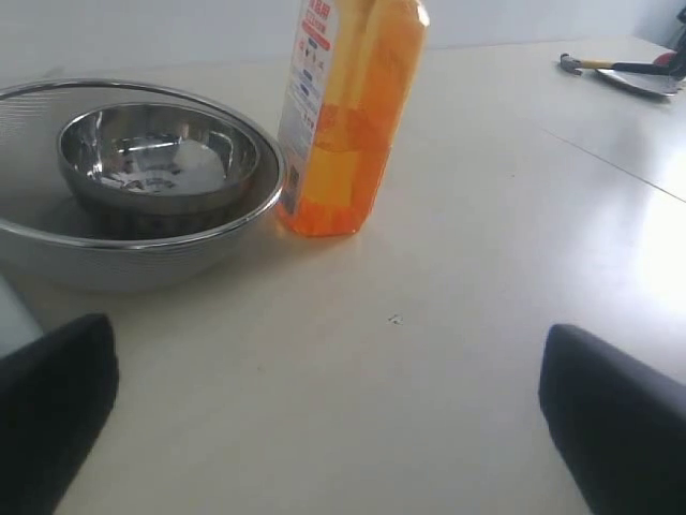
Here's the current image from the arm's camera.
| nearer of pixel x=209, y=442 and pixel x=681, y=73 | pixel x=209, y=442 |
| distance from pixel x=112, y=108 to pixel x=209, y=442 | 0.261 m |
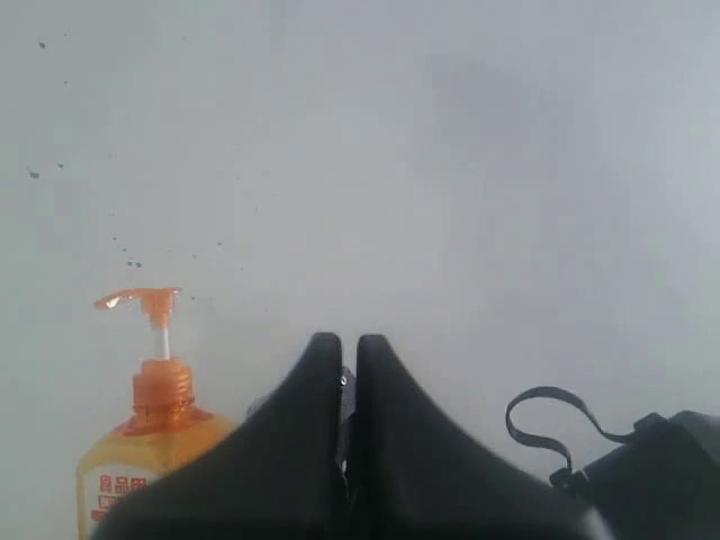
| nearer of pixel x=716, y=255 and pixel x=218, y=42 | pixel x=218, y=42 |
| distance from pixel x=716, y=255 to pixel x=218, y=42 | 0.829 m |
